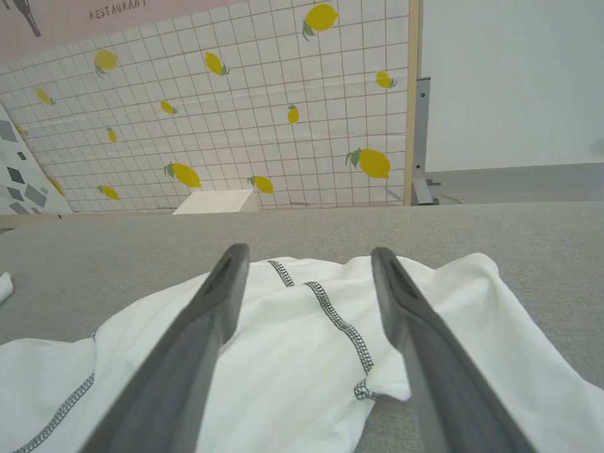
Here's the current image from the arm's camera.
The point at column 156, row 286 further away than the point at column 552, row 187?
No
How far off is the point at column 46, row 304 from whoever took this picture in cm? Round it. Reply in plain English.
The distance between the lens and the point at column 46, row 304 is 32 centimetres.
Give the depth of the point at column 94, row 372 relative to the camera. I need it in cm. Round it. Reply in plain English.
The camera sees the point at column 94, row 372 at a depth of 22 centimetres.
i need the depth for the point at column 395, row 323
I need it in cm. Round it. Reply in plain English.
The range from the camera to the point at column 395, row 323 is 8 centimetres.
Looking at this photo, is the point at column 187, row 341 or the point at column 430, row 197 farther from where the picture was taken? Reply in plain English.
Given the point at column 187, row 341 and the point at column 430, row 197, the farther one from the lens is the point at column 430, row 197.
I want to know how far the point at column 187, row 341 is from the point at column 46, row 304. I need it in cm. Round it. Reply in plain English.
The direct distance between the point at column 187, row 341 and the point at column 46, row 304 works out to 36 centimetres.
